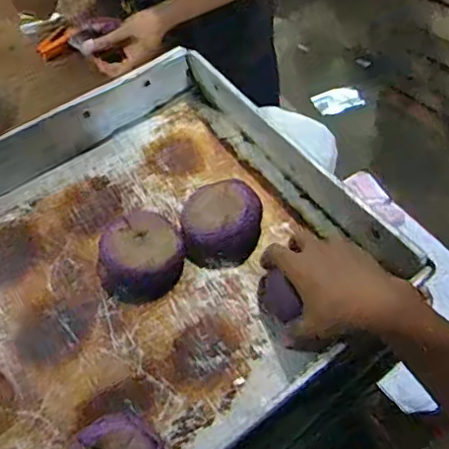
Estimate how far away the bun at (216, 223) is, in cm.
58.9
